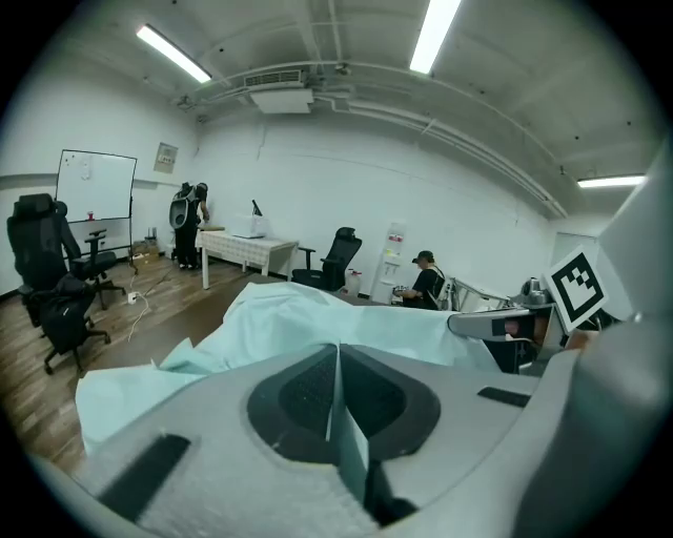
In this photo, of the point at 233,225 and the point at 363,154, the one closer to the camera is the point at 233,225.
The point at 314,247 appears at a camera distance of 2.52 meters.
The depth of the point at 456,202 is 2.10 meters.
The actual distance between the point at 362,293 and the point at 363,154 is close to 2.23 meters.
The point at 362,293 has a depth from the camera of 2.61 meters.
